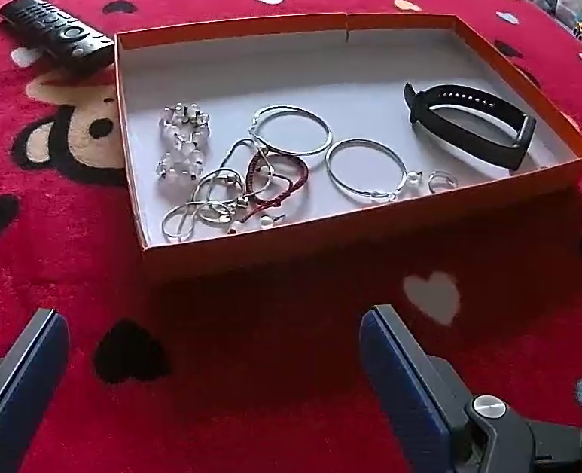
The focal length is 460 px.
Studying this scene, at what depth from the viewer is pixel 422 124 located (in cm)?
29.9

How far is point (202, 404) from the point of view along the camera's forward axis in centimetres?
17.8

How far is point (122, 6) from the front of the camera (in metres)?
0.374

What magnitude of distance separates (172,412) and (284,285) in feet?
0.259

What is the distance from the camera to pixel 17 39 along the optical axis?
32.2 cm

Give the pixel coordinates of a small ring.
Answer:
[441, 181]

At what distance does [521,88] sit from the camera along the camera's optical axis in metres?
0.325

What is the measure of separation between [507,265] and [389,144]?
0.348ft

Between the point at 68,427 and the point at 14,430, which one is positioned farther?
the point at 68,427

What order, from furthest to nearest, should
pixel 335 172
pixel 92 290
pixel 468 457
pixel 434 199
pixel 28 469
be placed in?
1. pixel 335 172
2. pixel 434 199
3. pixel 92 290
4. pixel 28 469
5. pixel 468 457

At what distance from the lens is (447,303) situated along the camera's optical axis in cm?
22.4

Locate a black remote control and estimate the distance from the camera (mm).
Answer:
(54, 30), 308 mm

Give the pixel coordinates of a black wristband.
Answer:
(472, 123)

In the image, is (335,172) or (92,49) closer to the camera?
(335,172)

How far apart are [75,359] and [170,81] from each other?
0.661 feet

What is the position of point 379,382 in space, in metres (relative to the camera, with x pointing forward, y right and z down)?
(0.108, 0.022, 0.035)

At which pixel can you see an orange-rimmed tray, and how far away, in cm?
[362,224], 22.0 cm

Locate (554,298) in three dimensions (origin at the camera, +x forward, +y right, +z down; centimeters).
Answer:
(23.3, 15.2, 3.8)

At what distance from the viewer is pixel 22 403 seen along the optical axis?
80 mm

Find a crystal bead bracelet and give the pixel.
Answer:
(183, 142)

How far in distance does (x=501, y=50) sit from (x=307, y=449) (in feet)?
1.370

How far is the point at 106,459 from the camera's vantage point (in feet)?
0.513
